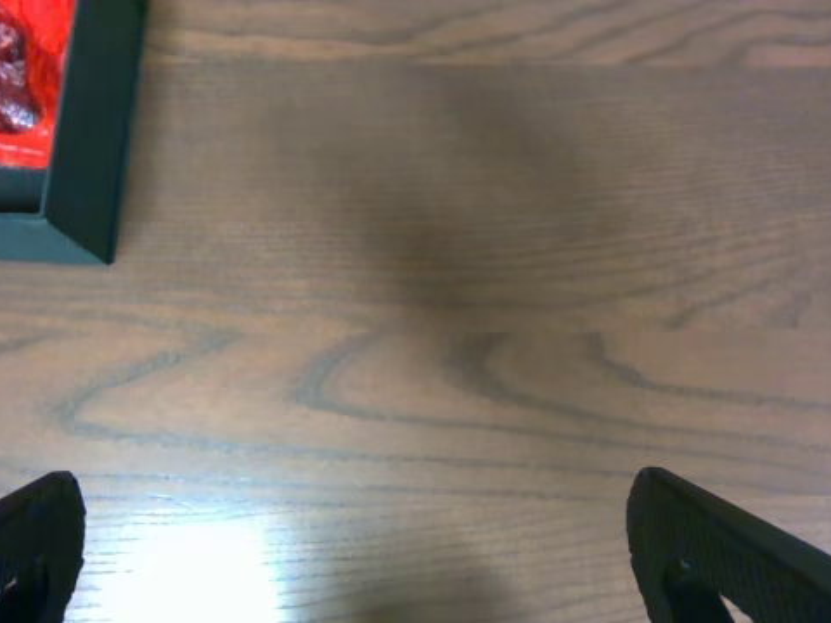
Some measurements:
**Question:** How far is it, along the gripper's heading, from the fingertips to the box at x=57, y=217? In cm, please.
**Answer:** 18.8

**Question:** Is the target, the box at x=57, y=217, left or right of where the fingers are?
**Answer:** left

